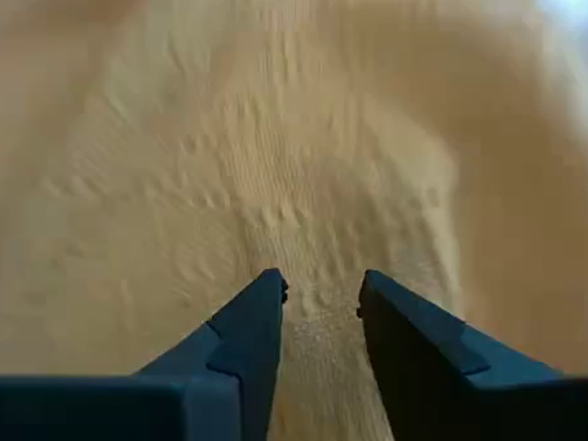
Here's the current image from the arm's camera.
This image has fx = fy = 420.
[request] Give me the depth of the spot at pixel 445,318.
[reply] about 7.7 centimetres
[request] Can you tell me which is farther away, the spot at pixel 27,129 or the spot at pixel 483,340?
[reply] the spot at pixel 27,129
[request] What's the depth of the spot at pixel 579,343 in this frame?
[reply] about 14.1 centimetres
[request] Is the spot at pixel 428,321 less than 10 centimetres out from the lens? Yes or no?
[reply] yes
